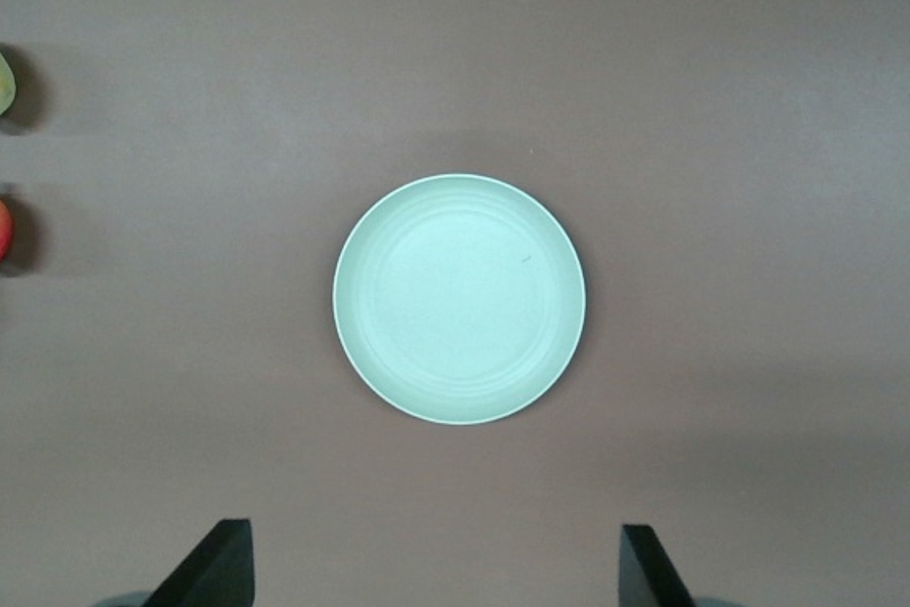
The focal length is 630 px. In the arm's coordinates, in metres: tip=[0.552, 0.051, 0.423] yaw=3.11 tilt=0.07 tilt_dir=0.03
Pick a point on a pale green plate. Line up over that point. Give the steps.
Pale green plate: pixel (459, 302)
Spot straight below the gripper: (500, 319)
Gap right in the image ≈ -0.039 m
Gap up in the image ≈ 0.016 m
Image right, in the arm's axes = (cos(yaw), sin(yaw)) = (cos(3.11), sin(3.11)) = (-1.000, 0.032)
Image up, in the arm's axes = (-sin(yaw), cos(yaw)) = (-0.032, -1.000)
Move = gap right × image right + gap up × image up = -0.039 × (-1.000, 0.032) + 0.016 × (-0.032, -1.000) = (0.038, -0.017) m
Target = tip + move = (0.552, 0.051) + (0.038, -0.017) = (0.590, 0.034) m
Length of the move = √(0.038² + (-0.017)²) = 0.042 m
Lined up to begin with (within 0.02 m)? 0.042 ≥ 0.02, so no
